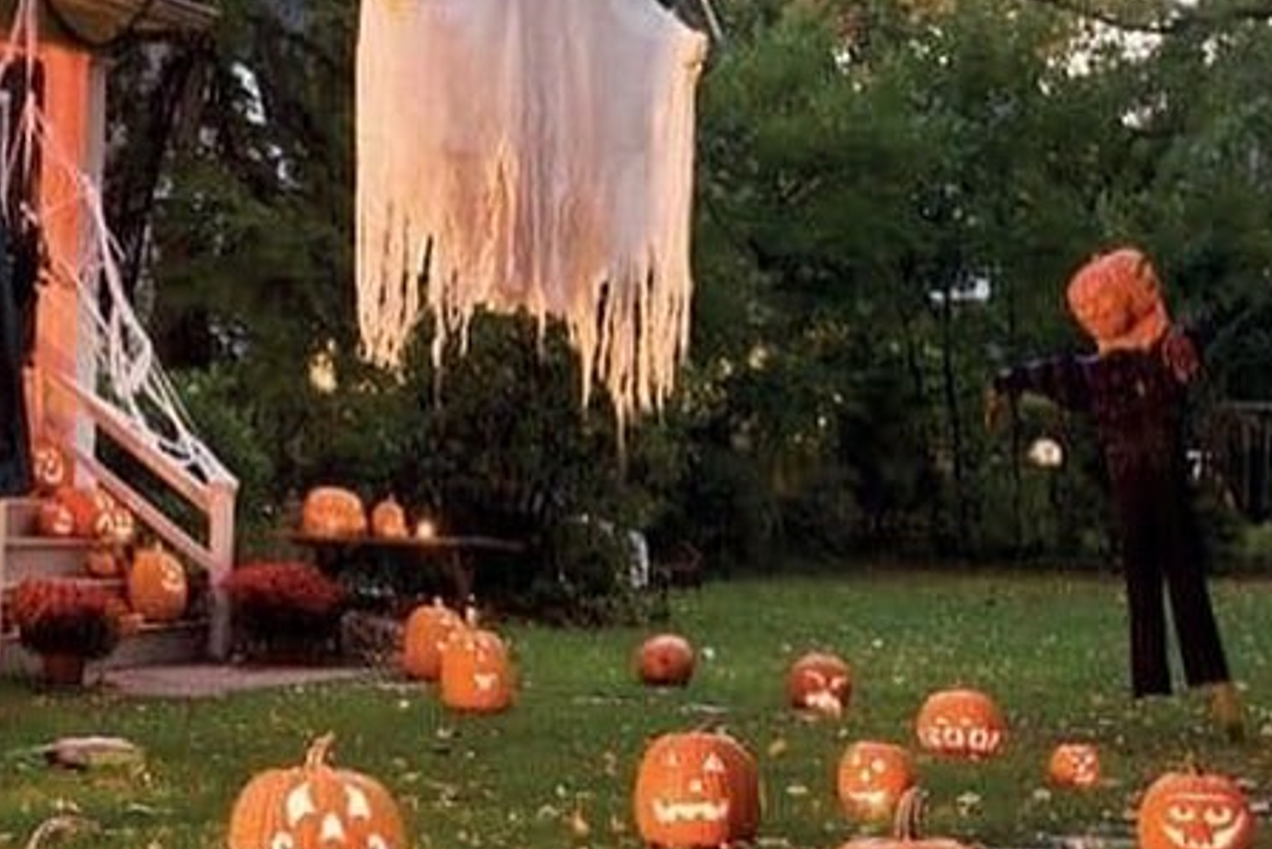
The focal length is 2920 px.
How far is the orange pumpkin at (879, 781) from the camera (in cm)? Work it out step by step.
Edges: (873, 739), (873, 824)
Real size ≈ 28.6 cm
Apparent size = 824 - 739 = 85 px
Depth = focal length × real size / apparent size = 2920 × 28.6 / 85 = 982.5 cm
